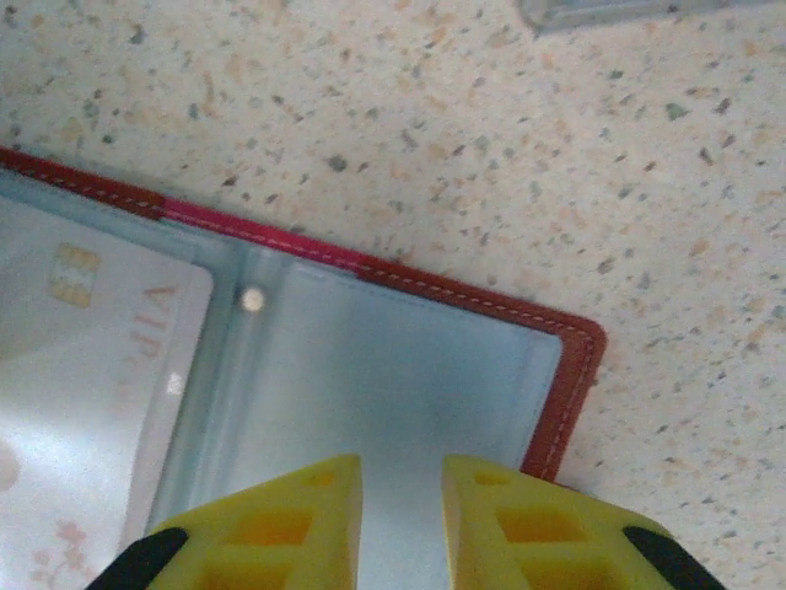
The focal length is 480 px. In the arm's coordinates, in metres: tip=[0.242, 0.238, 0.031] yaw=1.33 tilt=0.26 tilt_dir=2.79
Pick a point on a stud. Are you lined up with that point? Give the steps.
Stud: at (253, 299)
Going straight down, the gripper lands at: (399, 438)
Offset right in the picture ≈ -0.031 m
Offset up in the picture ≈ 0.033 m
Picture right, in the arm's axes = (cos(yaw), sin(yaw)) = (cos(1.33), sin(1.33)) = (0.238, 0.971)
Picture up, in the arm's axes = (-sin(yaw), cos(yaw)) = (-0.971, 0.238)
Move = offset right × picture right + offset up × picture up = -0.031 × (0.238, 0.971) + 0.033 × (-0.971, 0.238) = (-0.039, -0.022) m
Goal = tip + move = (0.242, 0.238) + (-0.039, -0.022) = (0.203, 0.216) m
Distance to move = √((-0.039)² + (-0.022)²) = 0.045 m
Lined up (within 0.02 m)? 0.045 ≥ 0.02, so no
